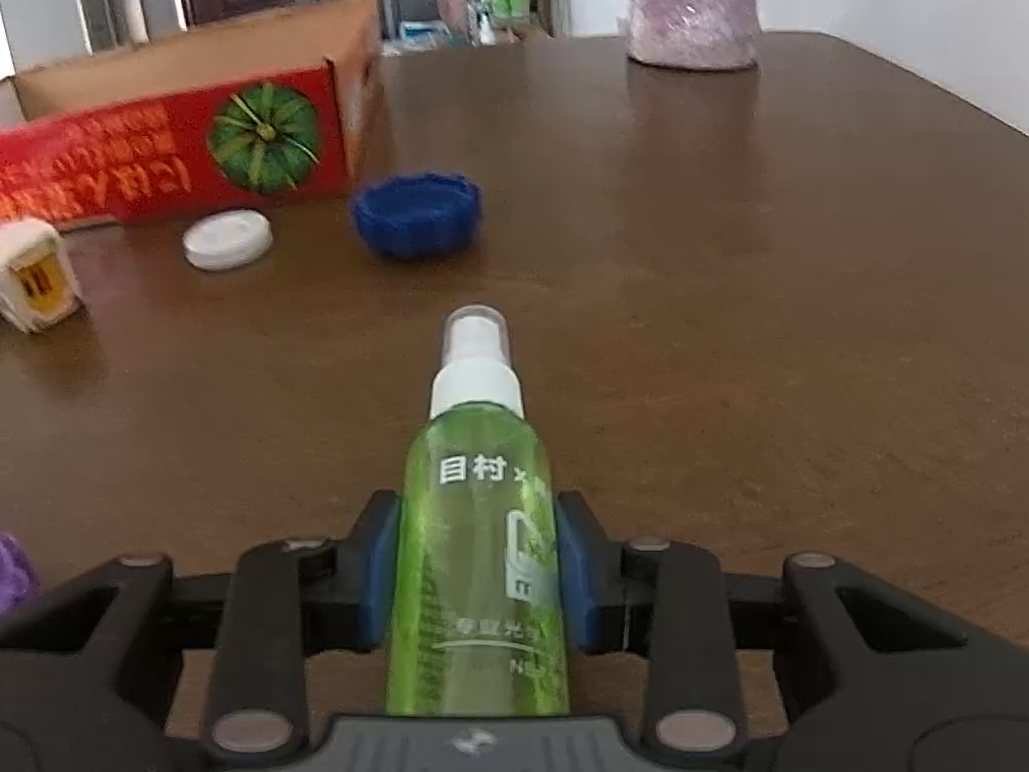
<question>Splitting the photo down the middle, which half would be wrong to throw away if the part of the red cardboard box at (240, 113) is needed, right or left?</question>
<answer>left</answer>
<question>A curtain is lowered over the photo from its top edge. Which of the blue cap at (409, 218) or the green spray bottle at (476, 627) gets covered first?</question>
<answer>the blue cap</answer>
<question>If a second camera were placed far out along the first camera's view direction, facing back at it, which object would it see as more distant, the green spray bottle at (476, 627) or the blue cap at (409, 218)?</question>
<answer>the green spray bottle</answer>
